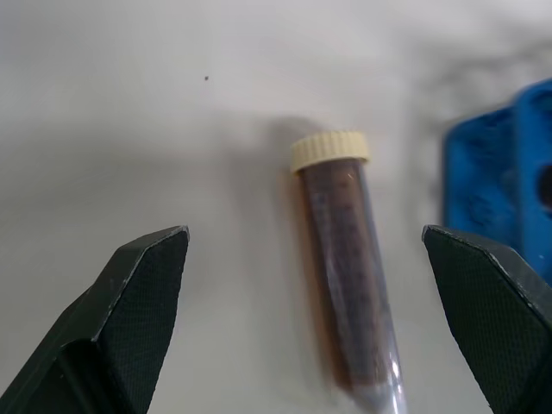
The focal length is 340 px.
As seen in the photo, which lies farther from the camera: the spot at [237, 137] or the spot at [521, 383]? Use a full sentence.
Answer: In terms of distance to the camera, between the spot at [237, 137] and the spot at [521, 383] the larger belongs to the spot at [237, 137].
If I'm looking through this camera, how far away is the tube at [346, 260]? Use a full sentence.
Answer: Along the camera's viewing axis, the tube at [346, 260] is 0.14 metres out.
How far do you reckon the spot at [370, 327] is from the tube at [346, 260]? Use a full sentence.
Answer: The segment joining the spot at [370, 327] and the tube at [346, 260] has a length of 0.03 metres.
